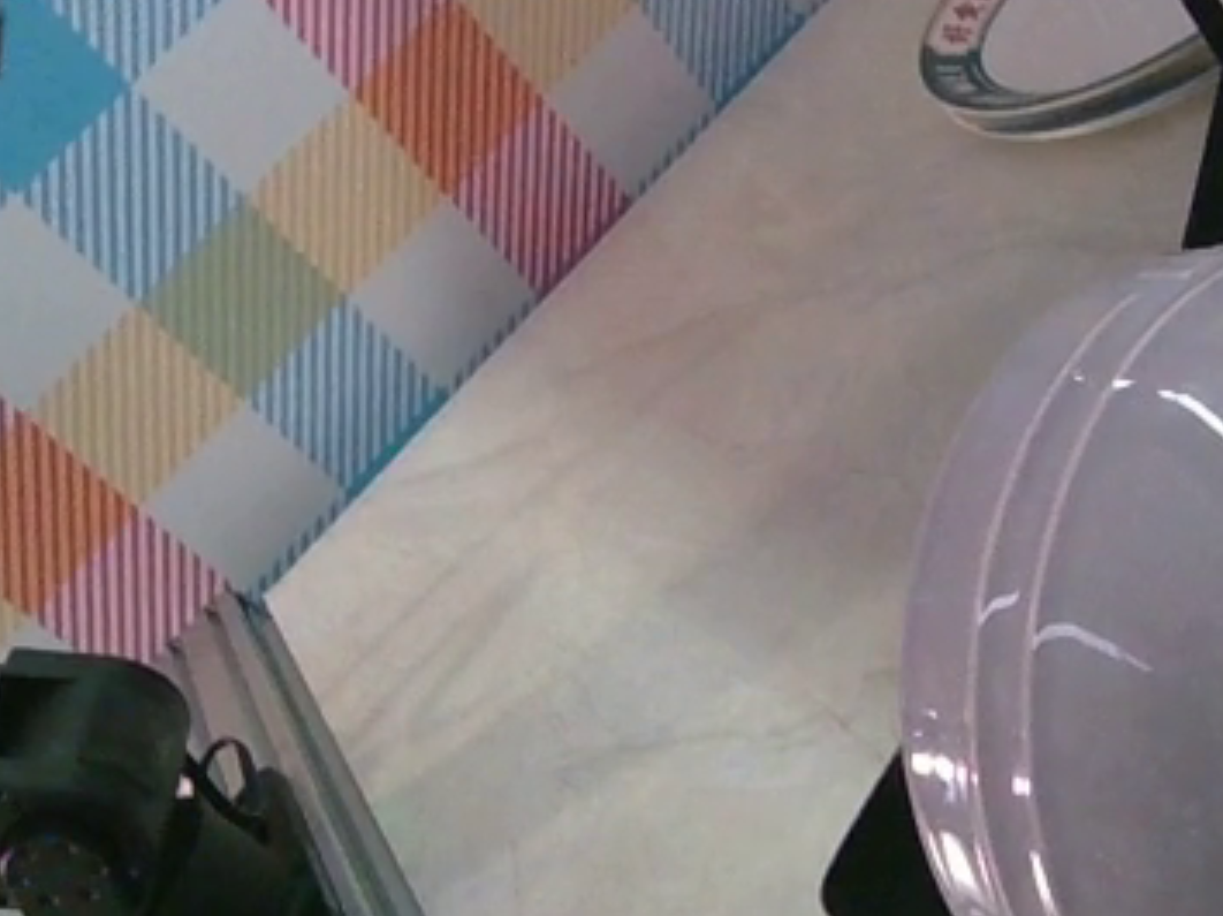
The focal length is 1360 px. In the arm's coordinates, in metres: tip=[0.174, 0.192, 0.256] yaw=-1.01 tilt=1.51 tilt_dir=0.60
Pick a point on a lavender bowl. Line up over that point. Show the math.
Lavender bowl: at (1214, 651)
Going straight down, the gripper lands: below the image
Error right in the image: about 0.030 m
Error up in the image: about 0.082 m
Image right, in the arm's axes = (cos(yaw), sin(yaw)) = (cos(-1.01), sin(-1.01)) = (0.532, -0.847)
Image up, in the arm's axes = (-sin(yaw), cos(yaw)) = (0.847, 0.532)
Move = error right * image right + error up * image up = 0.030 * (0.532, -0.847) + 0.082 * (0.847, 0.532) = (0.085, 0.018) m
Target = tip + move = (0.174, 0.192) + (0.085, 0.018) = (0.259, 0.210) m
Distance to move = sqrt(0.085^2 + 0.018^2) = 0.087 m
Lined up already (within 0.02 m)? 0.087 >= 0.02, so no
